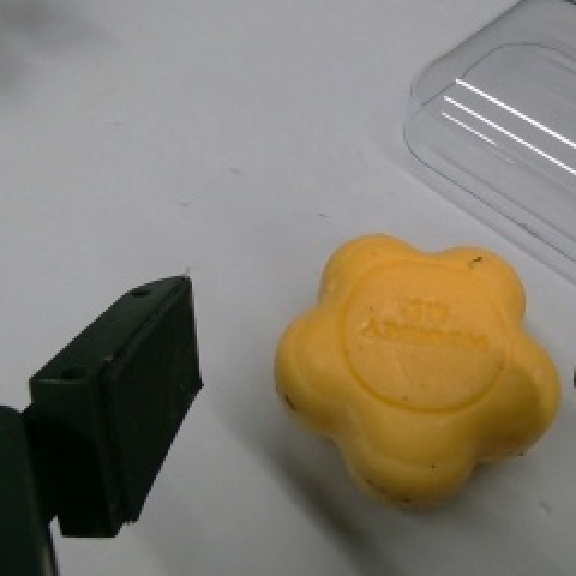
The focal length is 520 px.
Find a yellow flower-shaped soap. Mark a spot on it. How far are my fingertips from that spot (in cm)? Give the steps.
Where the fingertips would meet: at (383, 327), depth: about 11.2 cm
Yellow flower-shaped soap: at (418, 378), depth: about 10.8 cm
Ahead = object depth - fingertip depth = 10.8 - 11.2 = -0.4 cm
Right of the fingertips: about 0.7 cm
Down from the fingertips: about 1.0 cm
Total distance = sqrt(ahead^2 + right^2 + down^2) = sqrt((-0.4)^2 + 0.7^2 + 1.0^2) = 1.3 cm
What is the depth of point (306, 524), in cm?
12.6
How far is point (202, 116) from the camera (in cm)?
19.9
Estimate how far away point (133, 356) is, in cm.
7.3
